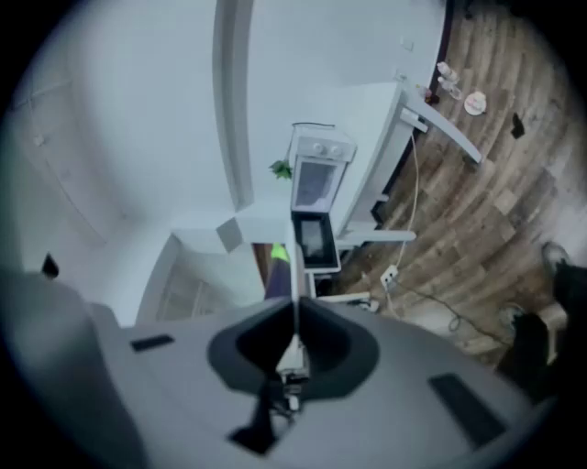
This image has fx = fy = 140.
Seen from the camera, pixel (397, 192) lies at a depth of 103.1 centimeters.
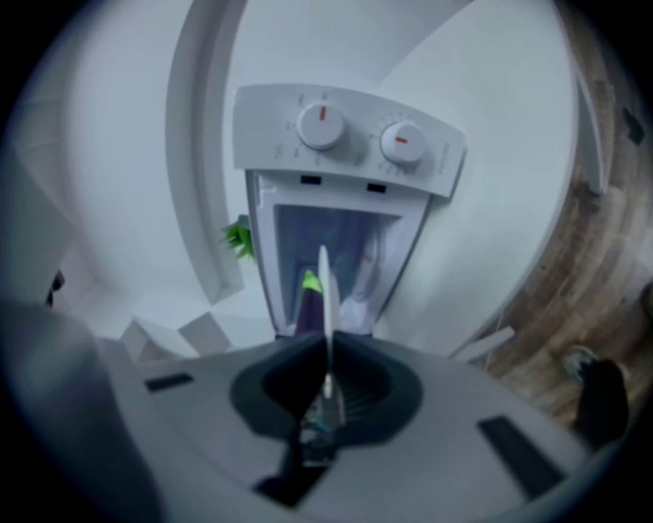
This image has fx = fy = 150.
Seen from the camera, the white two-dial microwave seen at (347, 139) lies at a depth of 11.7 centimeters.
